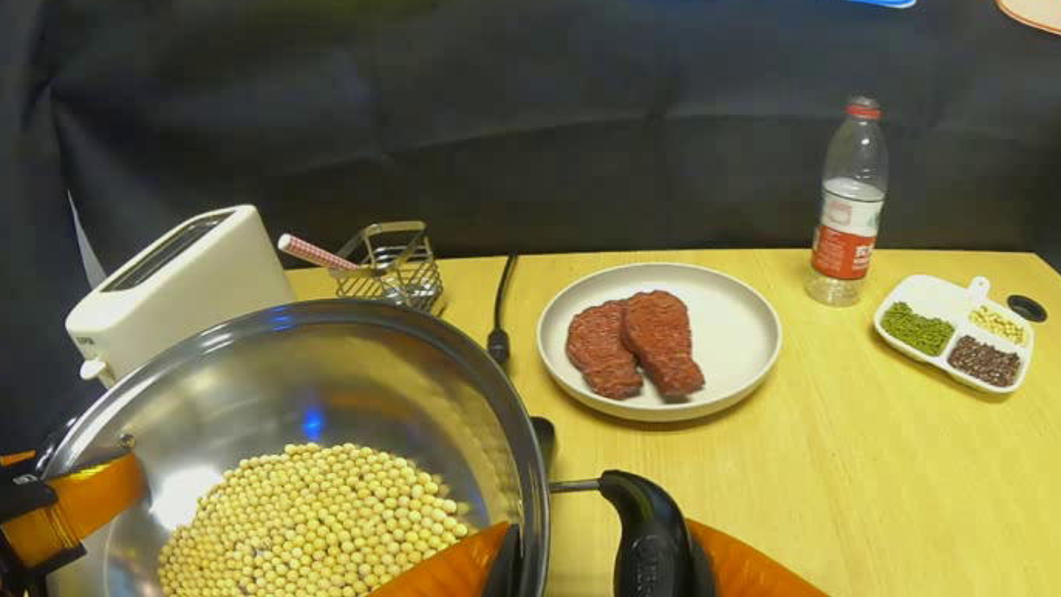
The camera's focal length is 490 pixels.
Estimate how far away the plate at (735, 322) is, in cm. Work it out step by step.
True size ≈ 20.4 cm
Edges: (539, 342), (780, 342)
Apparent size = 780 - 539 = 241 px
Depth = focal length · true size / apparent size = 490 · 20.4 / 241 = 41.5 cm
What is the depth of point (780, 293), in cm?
48.2
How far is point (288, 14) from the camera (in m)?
0.383
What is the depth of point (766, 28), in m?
0.405
